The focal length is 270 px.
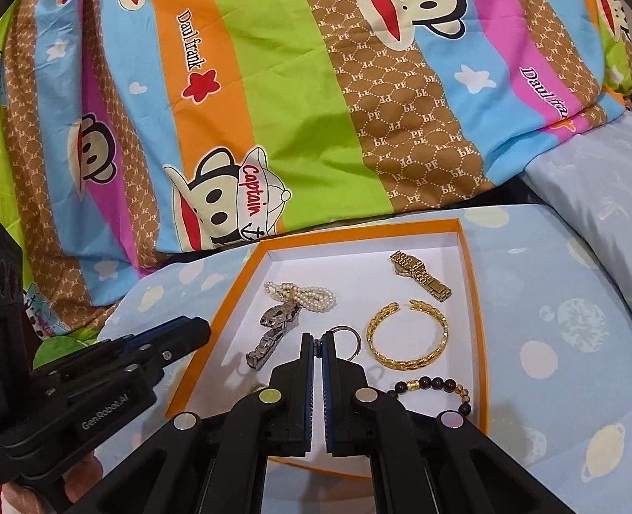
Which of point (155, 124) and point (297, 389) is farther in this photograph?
point (155, 124)

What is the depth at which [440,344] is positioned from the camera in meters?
0.17

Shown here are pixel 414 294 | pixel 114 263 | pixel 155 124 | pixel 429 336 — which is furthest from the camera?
pixel 114 263

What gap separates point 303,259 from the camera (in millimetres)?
293

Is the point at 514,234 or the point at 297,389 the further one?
the point at 514,234

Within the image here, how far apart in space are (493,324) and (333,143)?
1.019ft

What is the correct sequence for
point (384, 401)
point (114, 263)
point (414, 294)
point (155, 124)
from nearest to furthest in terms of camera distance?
1. point (384, 401)
2. point (414, 294)
3. point (155, 124)
4. point (114, 263)

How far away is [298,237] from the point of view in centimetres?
28.2

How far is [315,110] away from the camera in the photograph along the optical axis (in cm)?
34.7

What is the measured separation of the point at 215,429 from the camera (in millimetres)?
66

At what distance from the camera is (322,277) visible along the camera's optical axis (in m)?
0.26

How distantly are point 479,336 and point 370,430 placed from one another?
109 mm

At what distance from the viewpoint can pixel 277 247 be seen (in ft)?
0.98

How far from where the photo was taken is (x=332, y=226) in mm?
375

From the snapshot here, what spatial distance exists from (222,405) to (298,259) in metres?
0.17

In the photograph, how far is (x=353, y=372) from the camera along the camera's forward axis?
90 millimetres

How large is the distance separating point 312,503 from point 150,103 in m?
0.57

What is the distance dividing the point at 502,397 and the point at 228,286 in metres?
0.28

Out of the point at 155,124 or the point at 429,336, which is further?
the point at 155,124

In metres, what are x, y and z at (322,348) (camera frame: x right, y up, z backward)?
(0.003, -0.038, -0.111)

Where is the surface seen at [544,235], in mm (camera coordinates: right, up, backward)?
(223, 25, -200)

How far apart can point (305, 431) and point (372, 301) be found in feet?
0.54

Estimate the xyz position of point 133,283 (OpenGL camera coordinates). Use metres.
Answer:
(-0.417, -0.053, -0.525)
